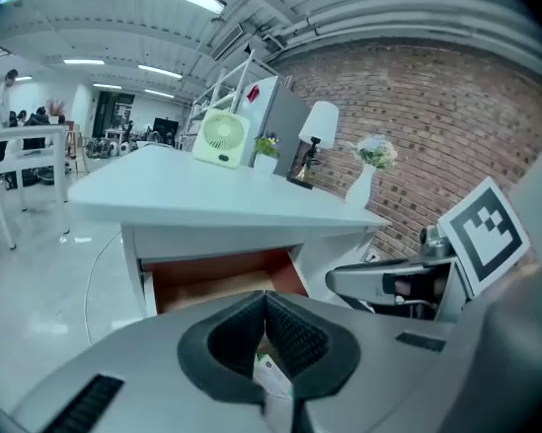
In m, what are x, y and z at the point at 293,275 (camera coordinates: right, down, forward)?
(0.054, 0.138, 0.334)

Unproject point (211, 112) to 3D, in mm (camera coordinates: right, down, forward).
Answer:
(-166, -298, 357)

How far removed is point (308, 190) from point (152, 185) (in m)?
0.551

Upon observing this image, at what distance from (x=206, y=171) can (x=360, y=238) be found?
744mm

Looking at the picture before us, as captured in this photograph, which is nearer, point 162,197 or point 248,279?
point 162,197

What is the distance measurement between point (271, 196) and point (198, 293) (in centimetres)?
24.0

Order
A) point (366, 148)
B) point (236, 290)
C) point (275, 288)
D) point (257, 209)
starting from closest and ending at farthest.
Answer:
point (257, 209) → point (236, 290) → point (275, 288) → point (366, 148)

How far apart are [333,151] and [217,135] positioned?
1.234m

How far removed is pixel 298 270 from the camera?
33.2cm

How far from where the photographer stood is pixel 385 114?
0.918 m

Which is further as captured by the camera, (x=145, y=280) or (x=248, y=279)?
(x=248, y=279)

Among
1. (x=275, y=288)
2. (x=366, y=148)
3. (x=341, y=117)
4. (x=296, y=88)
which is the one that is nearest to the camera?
(x=275, y=288)

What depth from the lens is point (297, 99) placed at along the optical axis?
1.182m

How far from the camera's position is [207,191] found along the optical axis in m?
0.149

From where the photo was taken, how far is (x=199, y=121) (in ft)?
7.622

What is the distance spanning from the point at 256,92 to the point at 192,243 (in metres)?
1.501

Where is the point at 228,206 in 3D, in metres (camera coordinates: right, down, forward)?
(-0.038, -0.009, 0.130)

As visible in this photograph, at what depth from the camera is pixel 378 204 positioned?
1.026 meters

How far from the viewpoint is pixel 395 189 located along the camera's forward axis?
3.056 ft

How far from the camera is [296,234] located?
0.293m

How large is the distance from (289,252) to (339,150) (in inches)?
49.84

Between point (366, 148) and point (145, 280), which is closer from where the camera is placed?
point (145, 280)

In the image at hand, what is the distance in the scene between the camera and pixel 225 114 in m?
0.371
